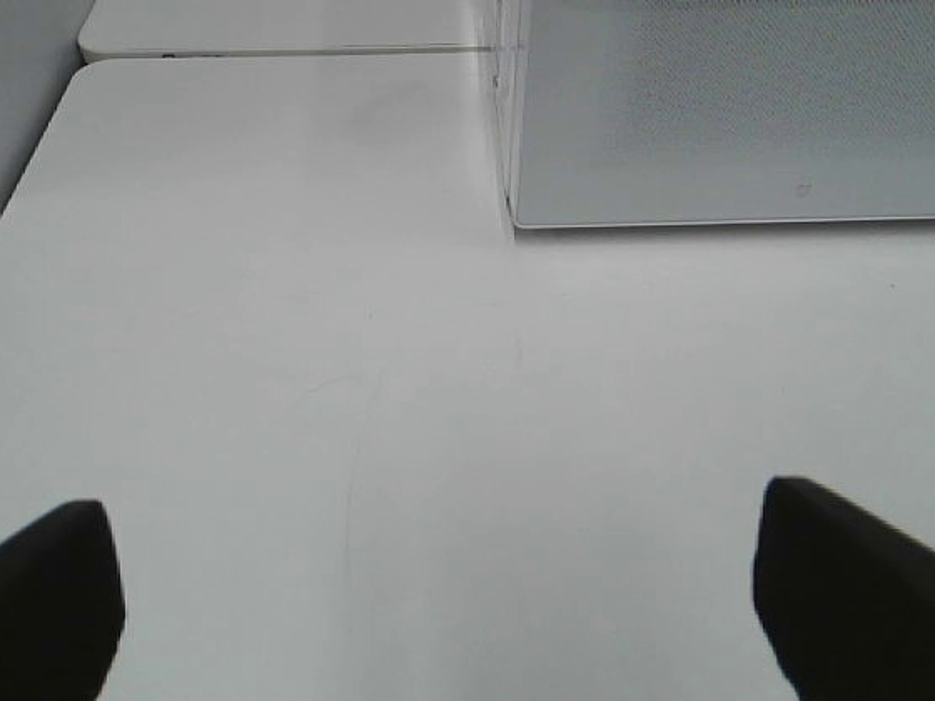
(1) I need to center on the microwave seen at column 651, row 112. Shift left or right?
Solution: Right
(2) Along the gripper's pointing direction, would the microwave lie beyond a 70 cm advance? Return a boolean.
Solution: False
